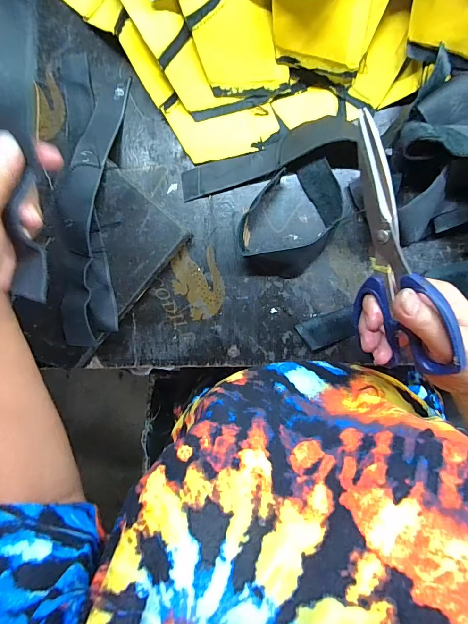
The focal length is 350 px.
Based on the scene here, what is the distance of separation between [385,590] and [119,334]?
1.043 ft

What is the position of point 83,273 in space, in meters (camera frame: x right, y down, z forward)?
(-0.153, -0.040, 0.361)

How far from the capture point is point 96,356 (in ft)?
1.312

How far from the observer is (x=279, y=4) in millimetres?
294

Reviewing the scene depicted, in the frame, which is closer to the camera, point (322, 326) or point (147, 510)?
point (147, 510)

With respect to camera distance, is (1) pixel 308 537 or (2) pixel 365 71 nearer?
(1) pixel 308 537

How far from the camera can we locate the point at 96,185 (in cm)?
35.5

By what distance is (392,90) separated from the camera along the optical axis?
34.2cm

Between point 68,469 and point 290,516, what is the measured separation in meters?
0.230

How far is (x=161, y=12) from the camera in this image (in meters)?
0.306

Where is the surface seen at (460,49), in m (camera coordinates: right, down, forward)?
(0.193, -0.224, 0.303)

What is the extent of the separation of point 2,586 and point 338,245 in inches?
15.03

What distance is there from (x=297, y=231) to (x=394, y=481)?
0.246m

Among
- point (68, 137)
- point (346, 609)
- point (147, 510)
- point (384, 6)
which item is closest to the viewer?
point (346, 609)

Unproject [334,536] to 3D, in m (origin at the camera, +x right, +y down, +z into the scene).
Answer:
(0.057, 0.126, 0.200)

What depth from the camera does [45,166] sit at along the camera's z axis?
0.250 meters

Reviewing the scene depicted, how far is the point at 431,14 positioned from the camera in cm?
28.5

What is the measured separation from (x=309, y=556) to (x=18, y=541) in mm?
203

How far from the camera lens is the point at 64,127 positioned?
385mm

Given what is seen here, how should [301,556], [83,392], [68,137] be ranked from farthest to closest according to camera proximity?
[83,392], [68,137], [301,556]

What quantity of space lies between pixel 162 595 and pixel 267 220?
1.042ft

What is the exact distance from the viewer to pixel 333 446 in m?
0.255

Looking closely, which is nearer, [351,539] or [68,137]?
[351,539]
